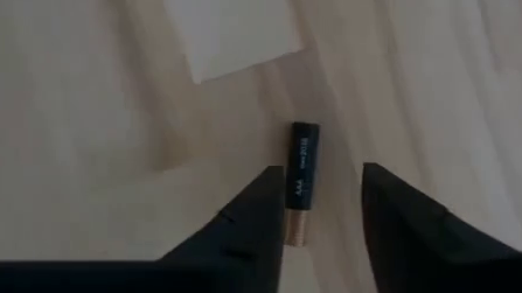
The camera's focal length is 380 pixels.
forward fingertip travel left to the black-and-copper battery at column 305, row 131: 27 mm
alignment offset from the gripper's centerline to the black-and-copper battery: 1 mm to the left; 4 mm up
